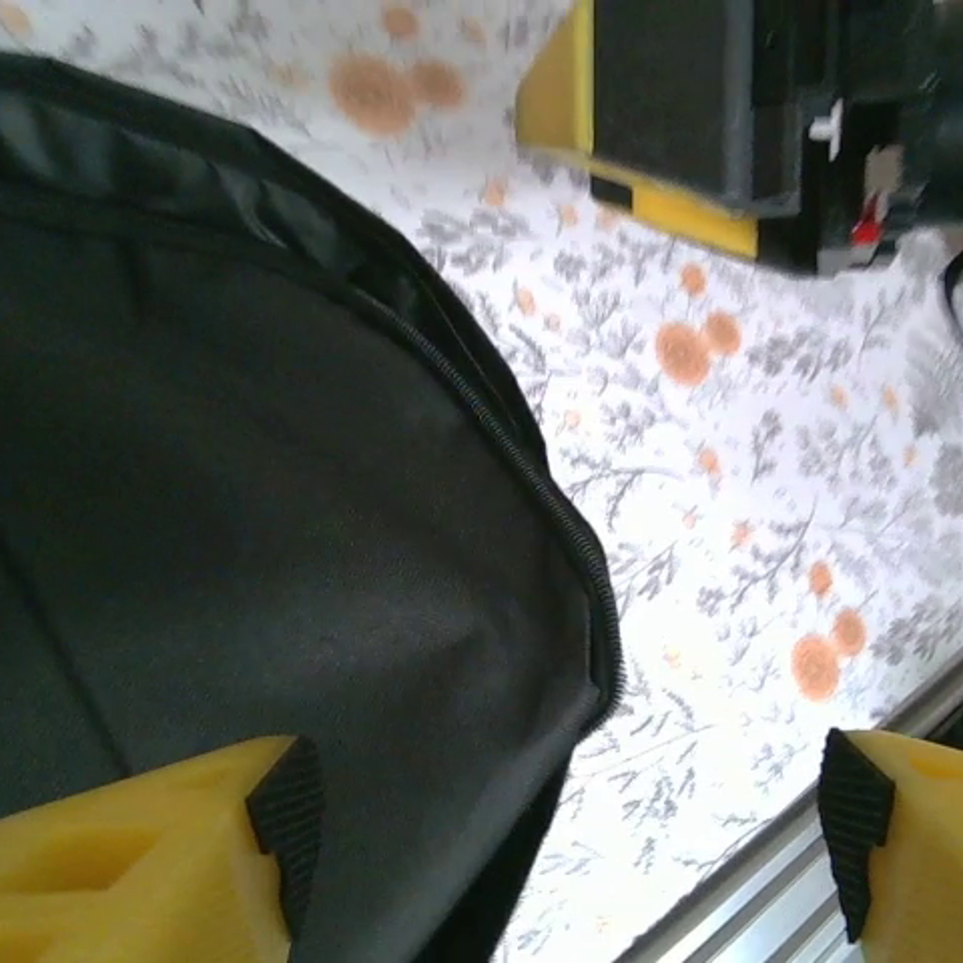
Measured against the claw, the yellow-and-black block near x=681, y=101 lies right.
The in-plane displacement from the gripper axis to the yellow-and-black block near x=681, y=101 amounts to 1 in to the right and 3 in up.
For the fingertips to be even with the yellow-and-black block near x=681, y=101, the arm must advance 5 in.
